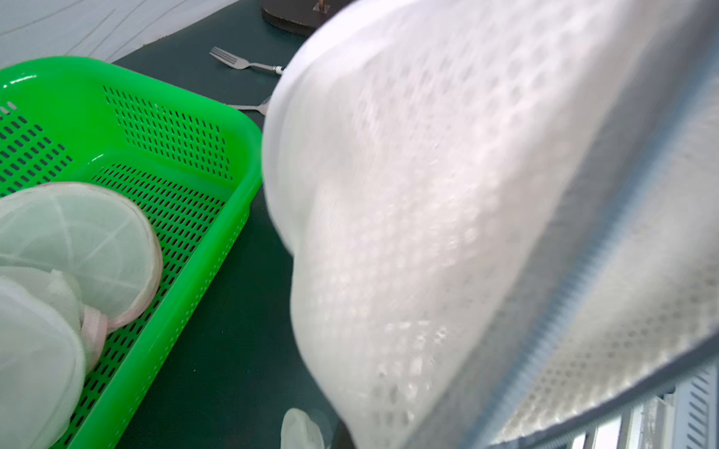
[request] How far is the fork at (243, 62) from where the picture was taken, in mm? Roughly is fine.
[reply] 467
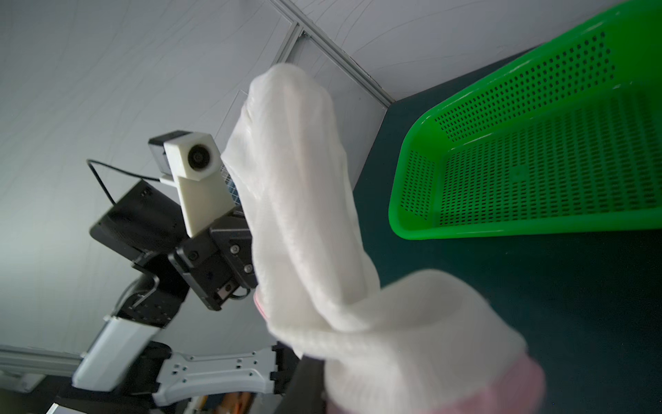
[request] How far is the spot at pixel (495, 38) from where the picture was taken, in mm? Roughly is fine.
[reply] 509
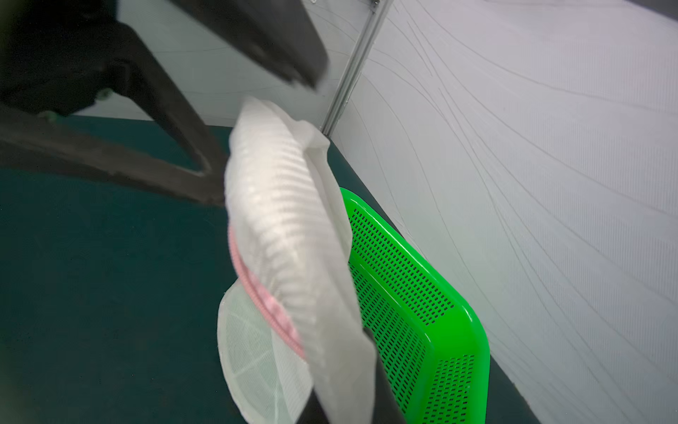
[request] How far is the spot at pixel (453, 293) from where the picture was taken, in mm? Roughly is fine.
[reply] 428
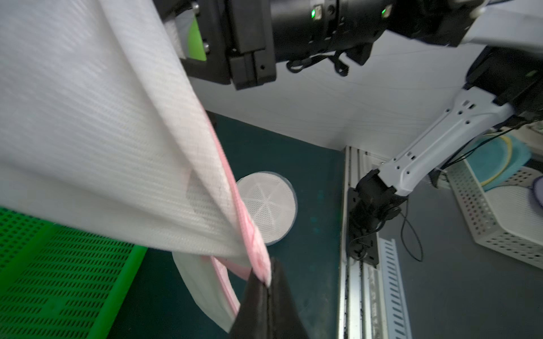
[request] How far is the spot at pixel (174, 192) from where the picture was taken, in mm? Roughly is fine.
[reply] 84
